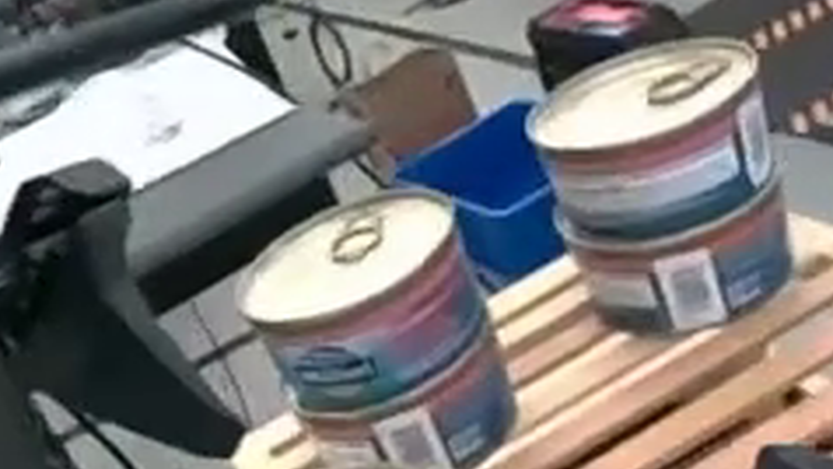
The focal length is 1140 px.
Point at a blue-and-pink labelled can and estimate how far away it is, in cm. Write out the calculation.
Position in the image: (362, 292)
Edges: (264, 342), (465, 270)
Size in the image = sqrt((465 - 264)^2 + (342 - 270)^2) = 214 px
True size: about 7.5 cm
Distance from the camera = focal length * true size / size in the image = 1140 * 7.5 / 214 = 40.0 cm
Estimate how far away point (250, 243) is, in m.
0.900
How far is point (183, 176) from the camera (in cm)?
97.0
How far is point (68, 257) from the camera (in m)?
0.324
